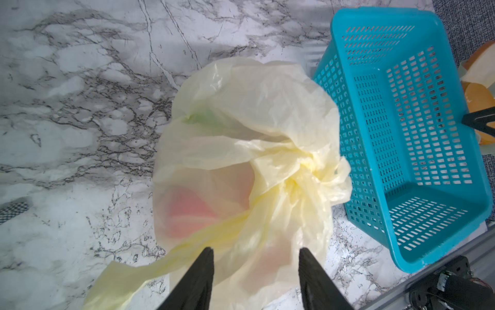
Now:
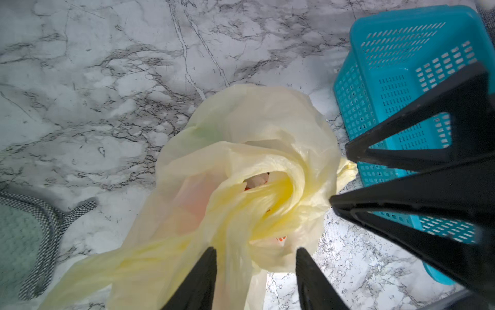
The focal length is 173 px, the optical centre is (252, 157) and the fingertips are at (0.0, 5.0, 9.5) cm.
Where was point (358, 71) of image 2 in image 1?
[337, 65]
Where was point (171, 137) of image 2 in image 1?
[132, 125]
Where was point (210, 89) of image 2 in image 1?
[180, 72]
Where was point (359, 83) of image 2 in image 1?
[338, 78]
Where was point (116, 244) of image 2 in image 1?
[58, 254]
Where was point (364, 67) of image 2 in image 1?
[343, 61]
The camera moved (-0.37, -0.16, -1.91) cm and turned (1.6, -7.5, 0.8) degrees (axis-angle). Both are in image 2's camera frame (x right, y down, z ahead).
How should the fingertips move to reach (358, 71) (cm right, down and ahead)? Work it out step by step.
In image 1: (337, 65)
Lens distortion: small
With the camera's turn undone = (337, 65) rotated by (-1.6, 7.5, -0.8) degrees = (364, 63)
Parallax in y = 63 − 71 = -8 px, too small to triangulate
Depth ≈ 24.2 cm
Right of the camera ≈ 14.7 cm
Down from the camera ≈ -11.3 cm
From the fingertips = (right, down, depth) − fingertips = (14.7, -11.3, 24.2) − (0.0, 5.0, 9.5) = (14.7, -16.3, 14.7) cm
Is that point where the fingertips would close? no
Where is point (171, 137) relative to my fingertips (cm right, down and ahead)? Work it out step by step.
In image 1: (132, 125)
Lens distortion: small
With the camera's turn undone = (132, 125) rotated by (-1.6, 7.5, -0.8) degrees = (163, 134)
Parallax in x = 163 − 171 = -8 px, too small to triangulate
Depth ≈ 27.5 cm
Right of the camera ≈ -13.0 cm
Down from the camera ≈ -3.0 cm
From the fingertips = (right, down, depth) − fingertips = (-13.0, -3.0, 27.5) − (0.0, 5.0, 9.5) = (-13.0, -8.0, 18.0) cm
Is that point where the fingertips would close? no
